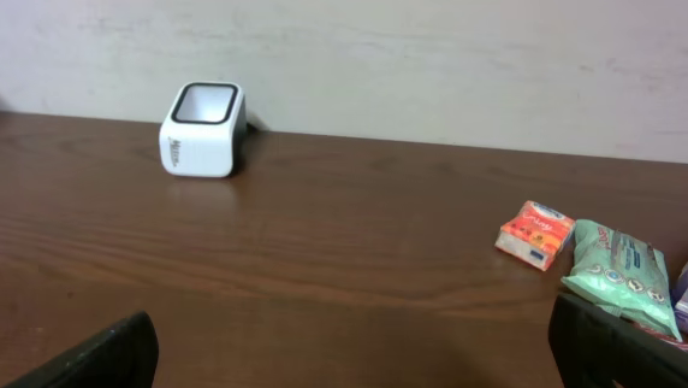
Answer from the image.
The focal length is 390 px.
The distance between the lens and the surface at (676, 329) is 28.9cm.
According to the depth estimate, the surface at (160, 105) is 61.0cm from the camera.
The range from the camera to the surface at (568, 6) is 49.5cm.
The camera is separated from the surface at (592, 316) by 8.0cm.
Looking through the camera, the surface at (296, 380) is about 26.2cm away.
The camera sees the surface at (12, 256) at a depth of 34.7cm.
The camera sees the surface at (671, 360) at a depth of 6.2cm.
